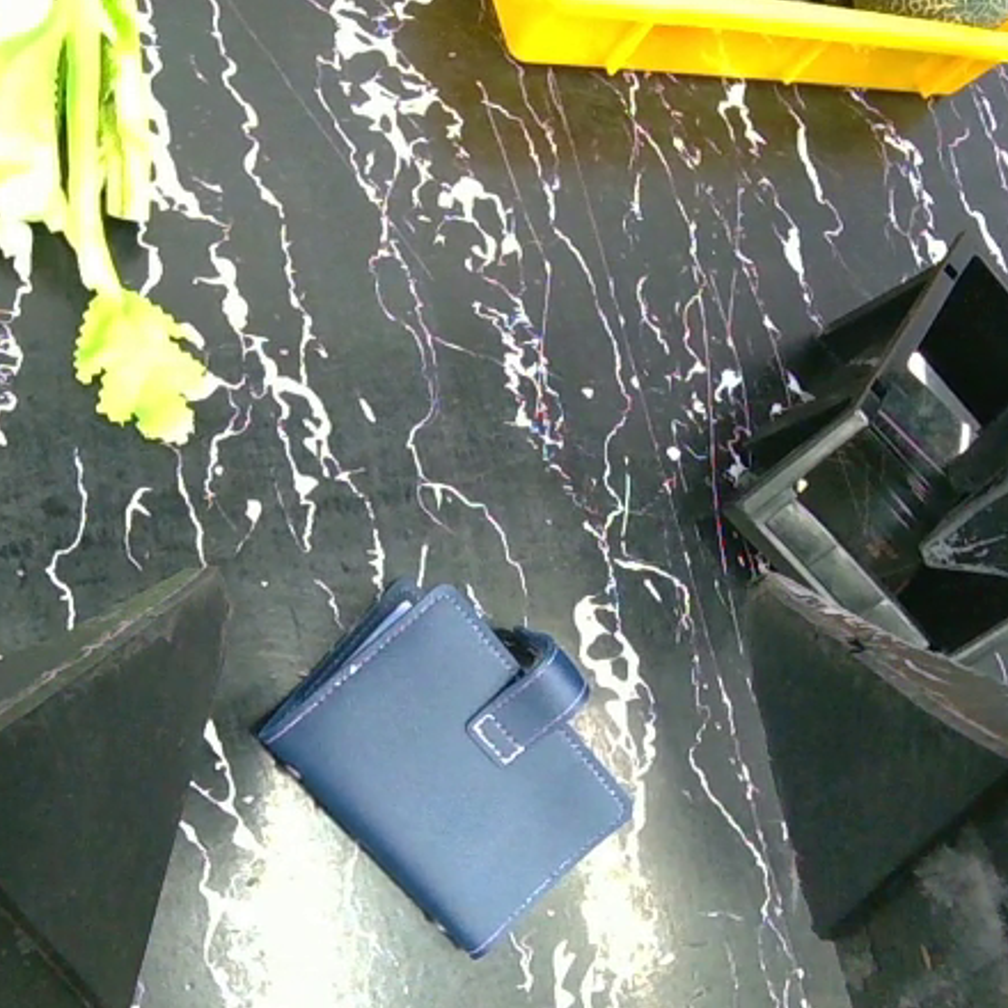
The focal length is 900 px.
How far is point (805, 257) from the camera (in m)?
0.480
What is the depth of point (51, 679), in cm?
9.3
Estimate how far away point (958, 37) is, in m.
0.496
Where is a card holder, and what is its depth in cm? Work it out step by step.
Location: (429, 731)
Edge pixels: (350, 633), (573, 863)
Span in the image = sqrt((573 - 350)**2 + (863 - 633)**2) = 320 px
Physical span ~ 10.8 cm
Distance from the camera = focal length * physical span / span in the image = 900 * 10.8 / 320 = 30.4 cm
